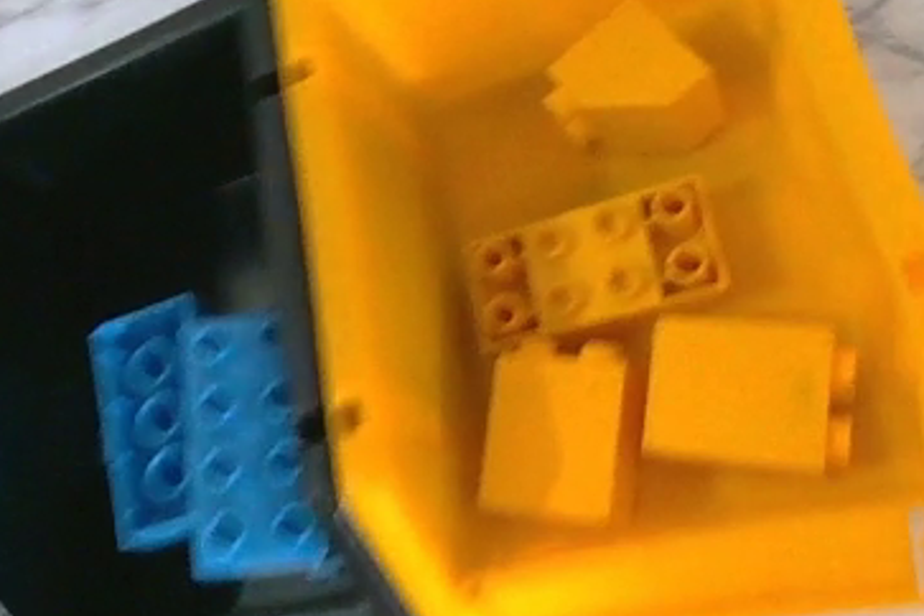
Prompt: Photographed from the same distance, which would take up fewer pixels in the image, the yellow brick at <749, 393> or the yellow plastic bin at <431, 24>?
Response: the yellow brick

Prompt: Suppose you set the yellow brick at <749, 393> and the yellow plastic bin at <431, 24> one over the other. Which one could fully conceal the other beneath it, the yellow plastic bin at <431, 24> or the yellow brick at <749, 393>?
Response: the yellow plastic bin

